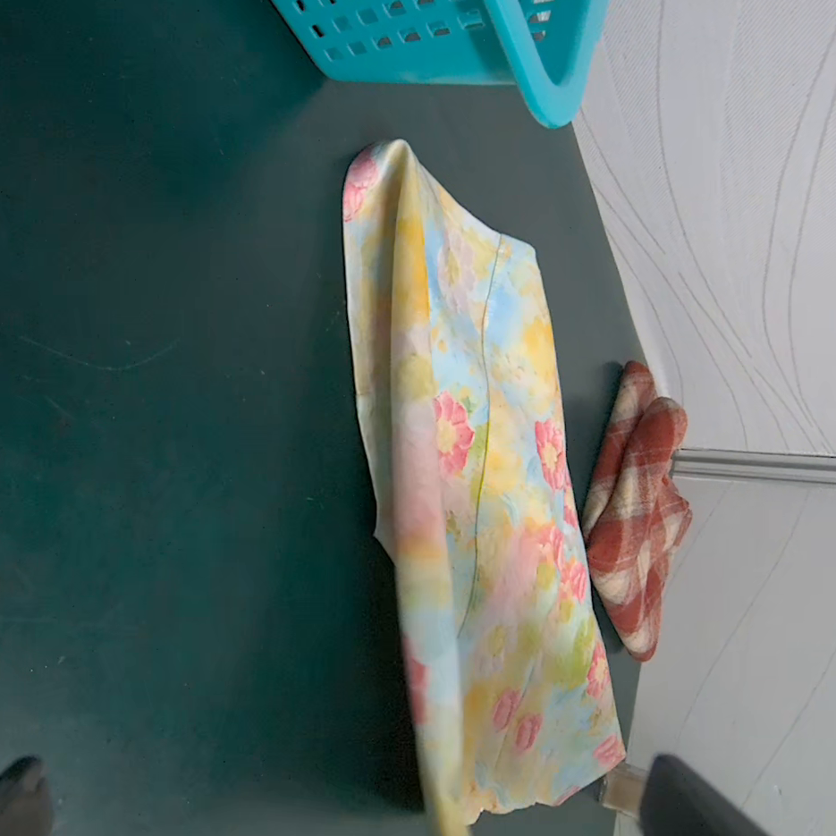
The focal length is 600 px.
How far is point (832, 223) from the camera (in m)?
0.515
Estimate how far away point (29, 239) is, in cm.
18.0
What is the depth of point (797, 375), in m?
0.678
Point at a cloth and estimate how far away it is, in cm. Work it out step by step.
Position in the image: (517, 729)
Edges: (416, 159), (528, 804)
Size in the image = √((528 - 416)² + (804 - 159)²) = 655 px
Actual size ≈ 37.7 cm
Depth = focal length · actual size / size in the image = 600 · 37.7 / 655 = 34.5 cm
